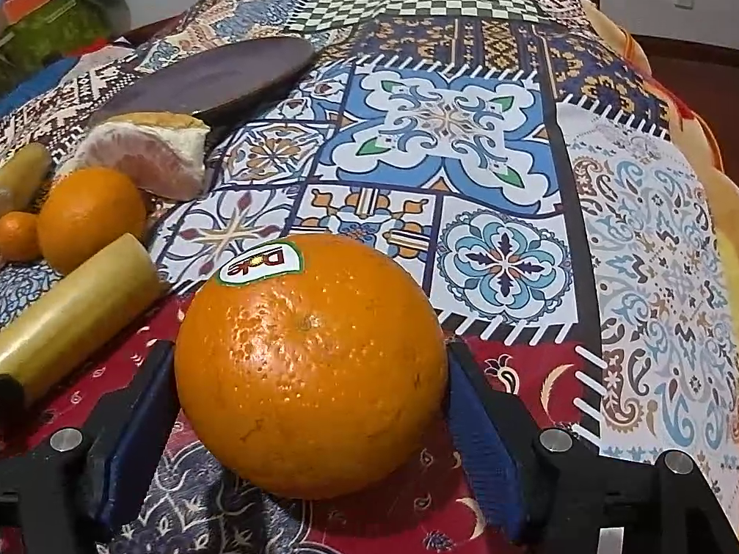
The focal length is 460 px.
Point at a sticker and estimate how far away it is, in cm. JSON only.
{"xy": [263, 265], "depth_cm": 10.0}
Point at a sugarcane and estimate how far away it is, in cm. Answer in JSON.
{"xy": [71, 317], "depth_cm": 16.9}
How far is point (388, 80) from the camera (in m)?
0.292
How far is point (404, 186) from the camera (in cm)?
21.7
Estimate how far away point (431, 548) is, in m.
0.111
